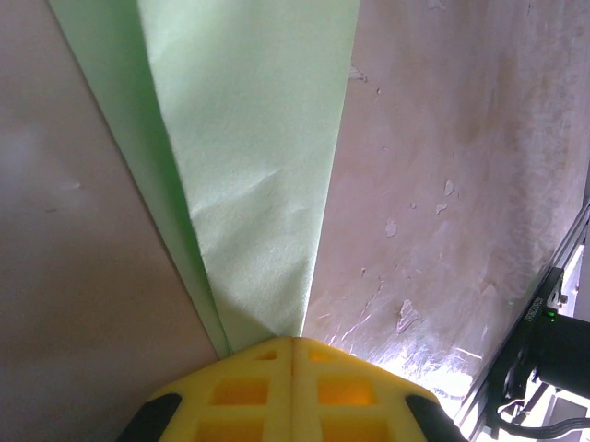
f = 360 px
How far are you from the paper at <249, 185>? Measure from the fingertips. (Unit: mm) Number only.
46
